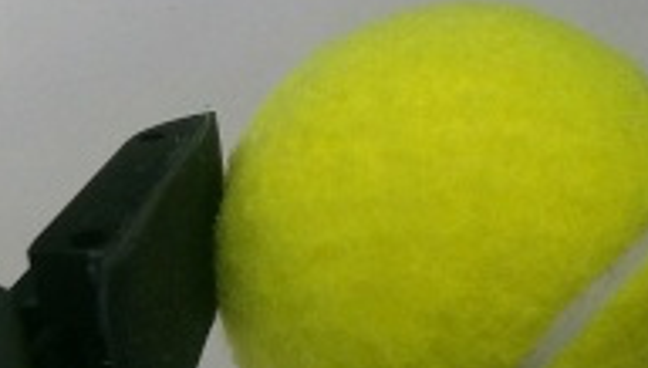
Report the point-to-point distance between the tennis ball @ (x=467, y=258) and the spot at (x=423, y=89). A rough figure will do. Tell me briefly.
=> Approximately 17 millimeters.
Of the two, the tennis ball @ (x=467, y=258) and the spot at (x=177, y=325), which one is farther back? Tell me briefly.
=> The spot at (x=177, y=325).
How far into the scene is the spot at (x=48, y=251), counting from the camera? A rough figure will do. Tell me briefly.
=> Looks like 75 millimeters.
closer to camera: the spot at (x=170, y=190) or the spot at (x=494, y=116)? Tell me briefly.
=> The spot at (x=494, y=116), it seems.
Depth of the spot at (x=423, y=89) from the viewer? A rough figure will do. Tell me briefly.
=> Its depth is about 69 millimeters.
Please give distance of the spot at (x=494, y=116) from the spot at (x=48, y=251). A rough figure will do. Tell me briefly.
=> About 45 millimeters.
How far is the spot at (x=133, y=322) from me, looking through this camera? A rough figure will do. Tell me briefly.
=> The spot at (x=133, y=322) sits about 78 millimeters away.
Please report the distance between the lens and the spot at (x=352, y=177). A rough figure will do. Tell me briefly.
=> The depth is 67 millimeters.
